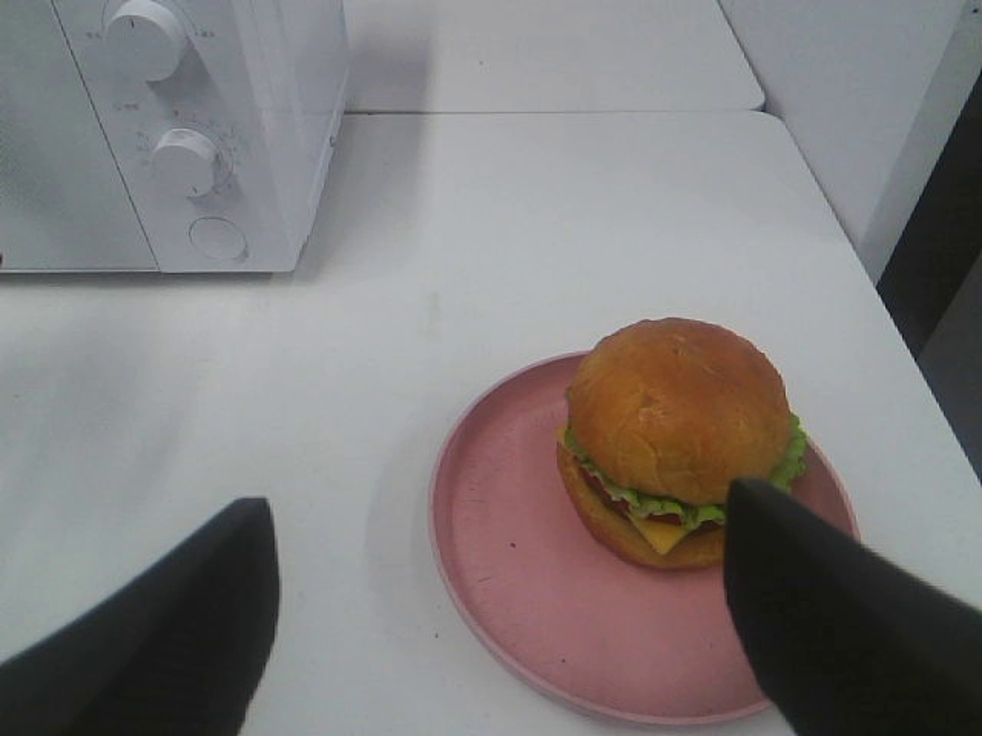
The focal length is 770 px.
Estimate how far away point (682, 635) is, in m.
0.360
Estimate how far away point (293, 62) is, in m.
0.497
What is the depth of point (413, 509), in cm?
41.3
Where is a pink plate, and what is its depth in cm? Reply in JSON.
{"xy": [629, 643], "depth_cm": 35.8}
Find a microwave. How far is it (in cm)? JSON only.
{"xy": [169, 126], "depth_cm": 44.0}
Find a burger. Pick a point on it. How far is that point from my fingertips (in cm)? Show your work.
Where the fingertips would meet: pixel (524, 599), depth ≈ 11.6 cm
Burger: pixel (680, 413), depth ≈ 33.3 cm
Ahead = object depth − fingertip depth = 33.3 − 11.6 = 21.7 cm
Right of the fingertips ≈ 7.7 cm
Down from the fingertips ≈ -0.8 cm
Straight-line distance = √(ahead² + right² + down²) = √(21.7² + 7.7² + (-0.8)²) = 23.0 cm
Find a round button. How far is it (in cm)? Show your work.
Location: (217, 236)
Edges: (191, 239), (244, 239)
Apparent size = 244 − 191 = 53 px
Physical size ≈ 3.4 cm
Distance = focal length × physical size ÷ apparent size = 770 × 3.4 ÷ 53 = 49.4 cm
